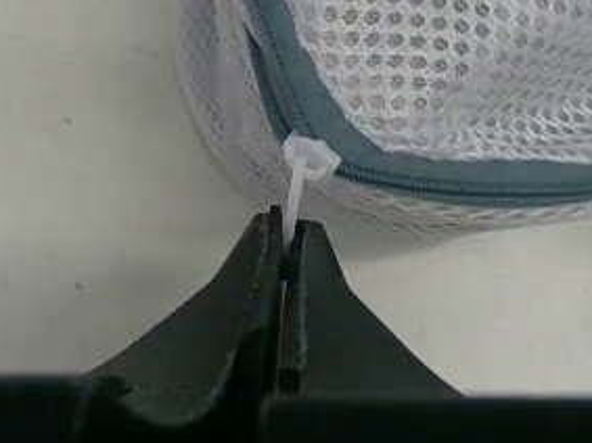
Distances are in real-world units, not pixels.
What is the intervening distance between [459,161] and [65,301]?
15.6 centimetres

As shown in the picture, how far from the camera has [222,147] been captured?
0.27 metres

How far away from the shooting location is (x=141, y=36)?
0.864 ft

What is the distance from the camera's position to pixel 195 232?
0.28 metres

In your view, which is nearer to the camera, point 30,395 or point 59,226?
point 30,395

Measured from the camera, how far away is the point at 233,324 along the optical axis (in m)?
0.10

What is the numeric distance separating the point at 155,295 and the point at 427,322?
11.3 centimetres

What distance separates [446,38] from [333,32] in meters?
0.02

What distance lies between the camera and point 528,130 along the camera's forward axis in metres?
0.15

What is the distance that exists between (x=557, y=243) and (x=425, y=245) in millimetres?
73

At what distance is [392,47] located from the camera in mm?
140

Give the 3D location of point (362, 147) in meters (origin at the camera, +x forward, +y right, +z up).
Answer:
(0.137, 0.011, 0.013)

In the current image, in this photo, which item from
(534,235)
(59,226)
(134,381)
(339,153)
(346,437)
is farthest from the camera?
(534,235)

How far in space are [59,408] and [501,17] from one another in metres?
0.13

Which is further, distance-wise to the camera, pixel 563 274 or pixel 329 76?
pixel 563 274

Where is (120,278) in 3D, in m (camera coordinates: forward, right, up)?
(0.266, -0.056, -0.018)

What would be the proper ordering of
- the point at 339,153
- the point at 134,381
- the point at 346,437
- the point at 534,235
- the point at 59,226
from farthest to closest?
the point at 534,235 > the point at 59,226 > the point at 339,153 > the point at 134,381 > the point at 346,437

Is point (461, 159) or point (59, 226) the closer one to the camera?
point (461, 159)

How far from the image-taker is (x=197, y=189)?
0.907ft

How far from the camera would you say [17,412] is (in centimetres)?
3.4

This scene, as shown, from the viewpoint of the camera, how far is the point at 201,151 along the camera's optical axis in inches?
10.89

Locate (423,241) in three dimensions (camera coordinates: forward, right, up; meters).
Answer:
(0.323, 0.050, -0.007)

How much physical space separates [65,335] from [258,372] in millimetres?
191
